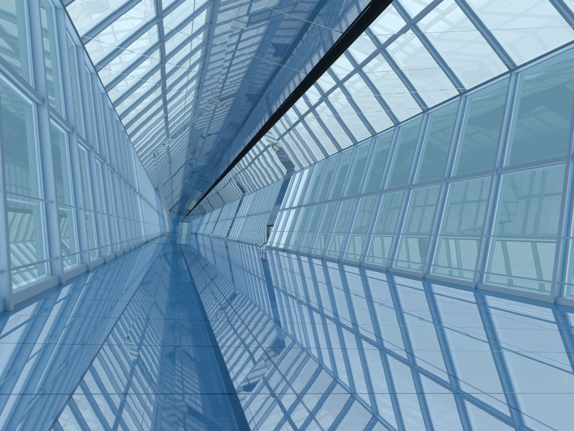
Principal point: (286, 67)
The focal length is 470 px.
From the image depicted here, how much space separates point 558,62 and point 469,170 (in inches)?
711

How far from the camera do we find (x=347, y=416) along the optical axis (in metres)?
2.01

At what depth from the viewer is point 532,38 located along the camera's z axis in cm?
835

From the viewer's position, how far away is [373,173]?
3576 cm

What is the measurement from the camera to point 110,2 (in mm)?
8078

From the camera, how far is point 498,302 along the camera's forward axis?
672 cm

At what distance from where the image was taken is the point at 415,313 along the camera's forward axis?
509 cm

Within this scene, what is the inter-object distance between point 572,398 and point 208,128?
1356cm

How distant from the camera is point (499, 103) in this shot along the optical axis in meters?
44.7

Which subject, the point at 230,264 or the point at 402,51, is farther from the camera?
the point at 230,264

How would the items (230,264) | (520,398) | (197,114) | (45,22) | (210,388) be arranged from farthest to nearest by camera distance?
(45,22)
(197,114)
(230,264)
(520,398)
(210,388)

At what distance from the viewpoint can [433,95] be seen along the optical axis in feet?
39.8

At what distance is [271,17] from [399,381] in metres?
5.20

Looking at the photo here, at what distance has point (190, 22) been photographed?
7.99 m

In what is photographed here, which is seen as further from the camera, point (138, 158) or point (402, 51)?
point (138, 158)

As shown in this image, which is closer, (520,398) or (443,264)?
(520,398)

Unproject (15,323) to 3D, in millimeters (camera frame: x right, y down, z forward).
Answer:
(-1949, 1840, 3413)

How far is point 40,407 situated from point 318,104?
376 inches

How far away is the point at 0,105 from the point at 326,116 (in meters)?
9.35

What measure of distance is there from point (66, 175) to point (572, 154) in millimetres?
16647

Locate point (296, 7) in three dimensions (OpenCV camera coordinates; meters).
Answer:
(0.14, -0.83, 6.61)

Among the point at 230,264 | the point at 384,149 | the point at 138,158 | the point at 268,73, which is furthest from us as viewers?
the point at 384,149

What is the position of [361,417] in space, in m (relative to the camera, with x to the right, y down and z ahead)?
(0.32, 1.48, 2.01)
